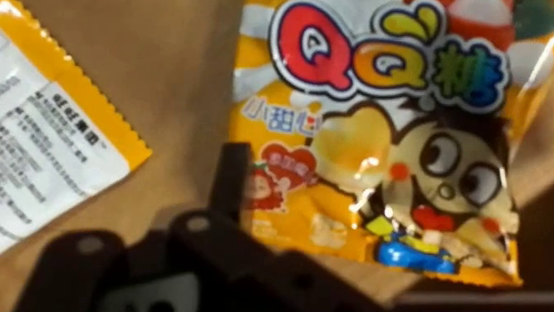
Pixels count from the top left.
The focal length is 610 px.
Of the spot at pixel (369, 303) and the spot at pixel (294, 138), the one nearer the lens is the spot at pixel (369, 303).
Measured in 3D, the distance from the spot at pixel (183, 131) to the spot at pixel (294, 138) is 3.7 centimeters.
Looking through the camera, the spot at pixel (551, 165) is about 16.9 centimeters away.
